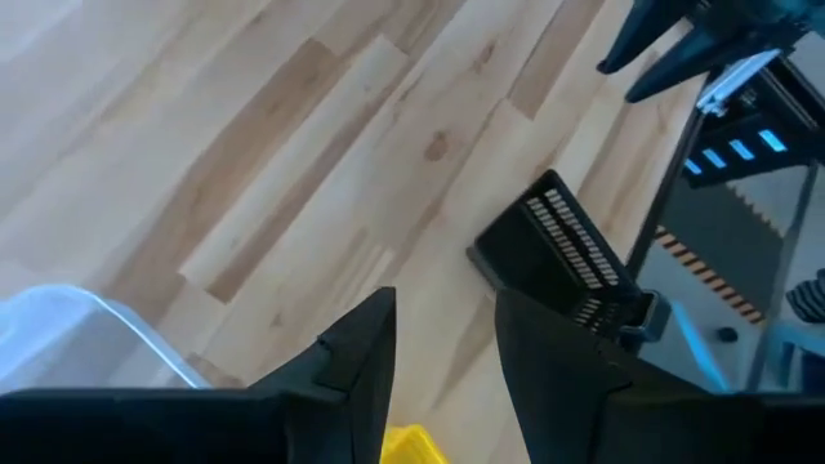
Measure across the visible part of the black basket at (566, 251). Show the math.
Actual size: about 16.4 cm
Edges: (506, 208), (617, 339)
Size in the image = sqrt((617 - 506)^2 + (339 - 208)^2) = 172 px
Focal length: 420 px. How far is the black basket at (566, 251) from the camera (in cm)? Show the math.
Depth = focal length * actual size / size in the image = 420 * 16.4 / 172 = 40.0 cm
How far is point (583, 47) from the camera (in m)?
0.493
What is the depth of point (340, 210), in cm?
36.5
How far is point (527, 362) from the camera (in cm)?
8.3
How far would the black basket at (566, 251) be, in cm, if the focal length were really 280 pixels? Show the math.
Depth = focal length * actual size / size in the image = 280 * 16.4 / 172 = 26.7 cm
